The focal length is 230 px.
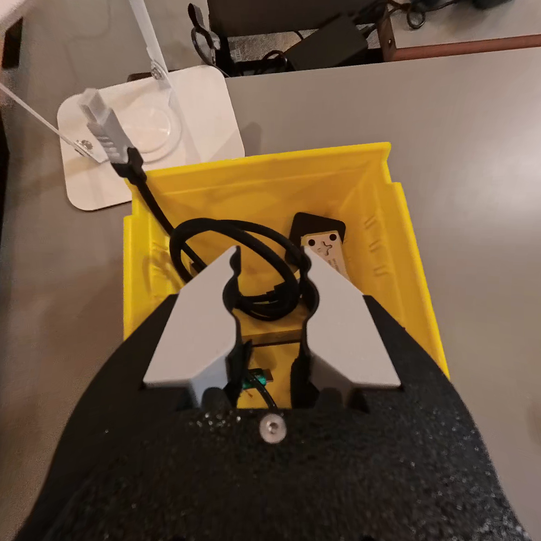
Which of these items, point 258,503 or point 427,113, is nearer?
point 258,503

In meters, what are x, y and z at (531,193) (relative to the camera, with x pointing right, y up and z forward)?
(0.319, 0.094, 0.277)

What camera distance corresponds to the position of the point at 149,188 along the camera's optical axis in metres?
0.190

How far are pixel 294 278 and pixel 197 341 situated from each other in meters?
0.095

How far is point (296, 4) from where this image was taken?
12.73 inches

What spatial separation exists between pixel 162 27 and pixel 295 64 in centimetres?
19.7

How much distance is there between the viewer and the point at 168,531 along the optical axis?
37 millimetres

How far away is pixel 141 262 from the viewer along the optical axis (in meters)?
0.178

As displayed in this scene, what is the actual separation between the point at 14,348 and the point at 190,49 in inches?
17.32

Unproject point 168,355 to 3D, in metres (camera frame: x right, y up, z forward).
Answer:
(-0.031, -0.026, 0.069)

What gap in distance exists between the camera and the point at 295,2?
32.2 centimetres

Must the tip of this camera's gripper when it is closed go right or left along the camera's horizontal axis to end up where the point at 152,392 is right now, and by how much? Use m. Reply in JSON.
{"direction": "left", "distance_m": 0.031}

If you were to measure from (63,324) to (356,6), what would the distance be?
0.577 m

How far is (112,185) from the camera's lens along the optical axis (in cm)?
28.3

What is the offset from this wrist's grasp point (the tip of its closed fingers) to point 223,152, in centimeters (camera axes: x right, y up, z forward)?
(-6.1, 13.6, 13.7)

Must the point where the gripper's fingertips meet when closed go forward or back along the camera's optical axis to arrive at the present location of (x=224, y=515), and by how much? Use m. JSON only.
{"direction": "back", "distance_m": 0.113}

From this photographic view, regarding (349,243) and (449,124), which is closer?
(349,243)

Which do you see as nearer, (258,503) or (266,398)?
(258,503)

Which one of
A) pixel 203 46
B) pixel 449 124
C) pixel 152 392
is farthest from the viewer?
pixel 203 46

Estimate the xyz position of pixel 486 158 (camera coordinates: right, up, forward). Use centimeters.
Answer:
(27.2, 14.1, 28.6)

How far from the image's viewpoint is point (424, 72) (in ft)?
1.005

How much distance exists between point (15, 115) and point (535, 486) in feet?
2.452

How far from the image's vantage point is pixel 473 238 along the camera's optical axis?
270 millimetres

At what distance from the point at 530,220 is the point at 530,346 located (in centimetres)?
14.7

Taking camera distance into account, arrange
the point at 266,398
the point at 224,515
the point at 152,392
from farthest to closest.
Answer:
the point at 266,398 > the point at 152,392 > the point at 224,515

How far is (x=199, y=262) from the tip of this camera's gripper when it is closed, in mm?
101

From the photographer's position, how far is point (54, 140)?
0.299 m
